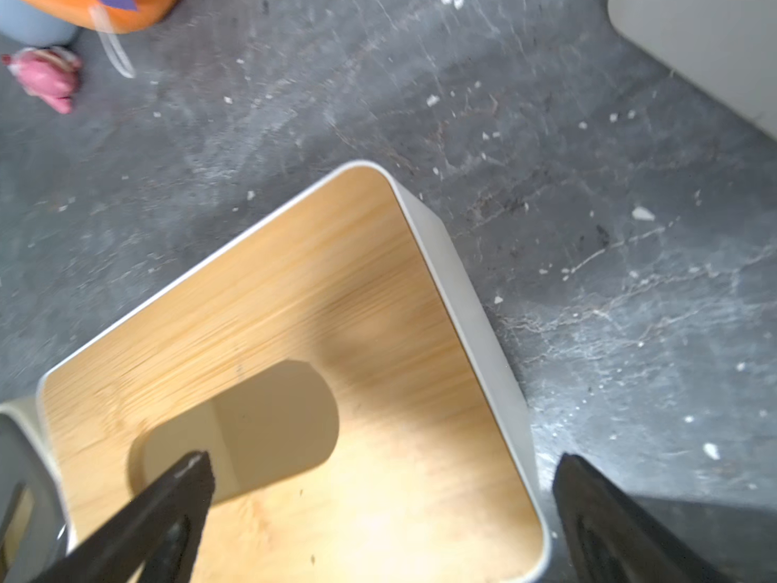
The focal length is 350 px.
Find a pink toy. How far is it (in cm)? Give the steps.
Pixel: (43, 70)
Opposite edges: (30, 94), (58, 47)
Apparent size = sqrt((58 - 30)^2 + (94 - 47)^2) = 55 px
Real size: about 4.5 cm
Distance from the camera = focal length * real size / apparent size = 350 * 4.5 / 55 = 28.6 cm
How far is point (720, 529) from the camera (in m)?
0.162
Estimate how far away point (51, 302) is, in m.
0.331
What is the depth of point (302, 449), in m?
0.125
